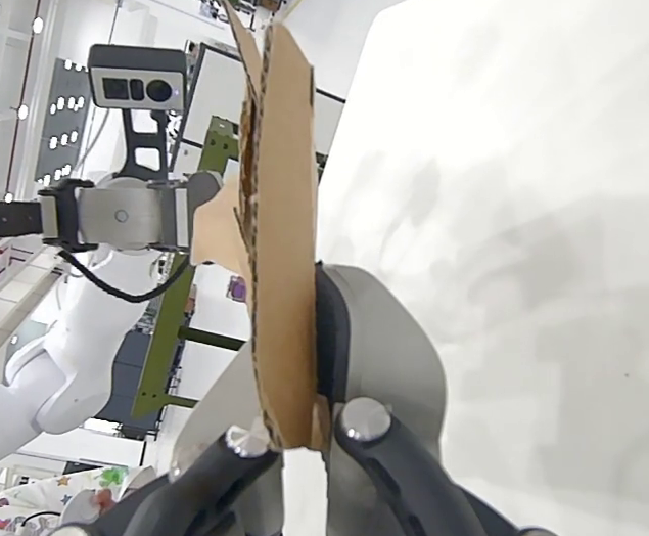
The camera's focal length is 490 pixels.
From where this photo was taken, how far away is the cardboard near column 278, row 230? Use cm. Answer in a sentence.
From the viewpoint of this photo, the cardboard near column 278, row 230 is 10.1 cm away.
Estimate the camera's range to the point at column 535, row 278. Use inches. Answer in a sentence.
In camera coordinates, the point at column 535, row 278 has a depth of 10.2 in.
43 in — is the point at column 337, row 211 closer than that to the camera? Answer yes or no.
yes
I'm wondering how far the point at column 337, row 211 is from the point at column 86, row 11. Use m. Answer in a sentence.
From the point at column 86, row 11 to the point at column 337, row 211 it is 6.795 m.
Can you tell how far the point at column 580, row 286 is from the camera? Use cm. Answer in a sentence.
Along the camera's viewing axis, the point at column 580, row 286 is 22.7 cm out.
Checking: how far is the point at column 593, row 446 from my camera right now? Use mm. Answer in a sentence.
The estimated depth of the point at column 593, row 446 from the camera is 198 mm.
